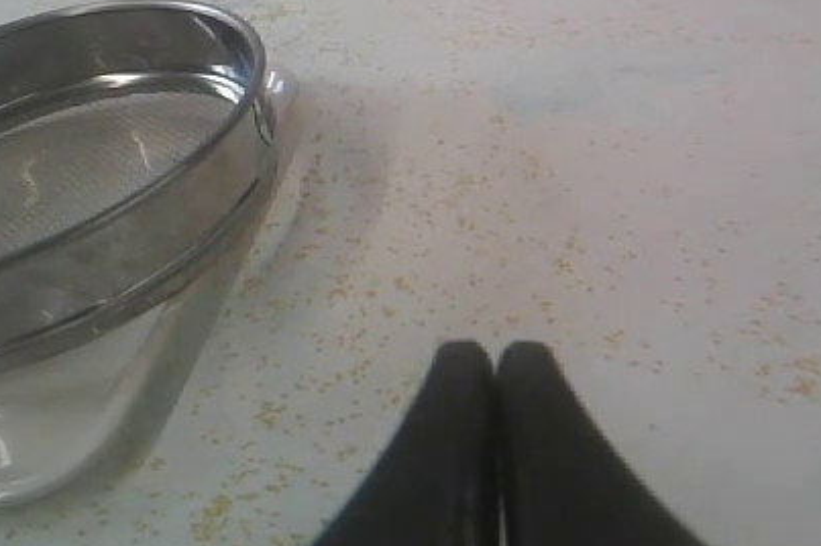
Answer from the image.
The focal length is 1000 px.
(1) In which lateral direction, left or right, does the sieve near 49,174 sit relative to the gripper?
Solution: Left
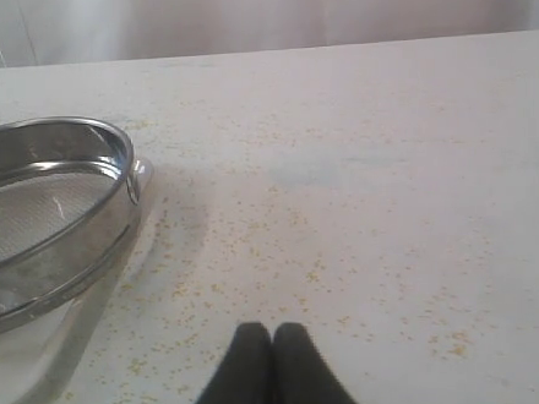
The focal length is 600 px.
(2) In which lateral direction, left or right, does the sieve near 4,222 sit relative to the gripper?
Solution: Left
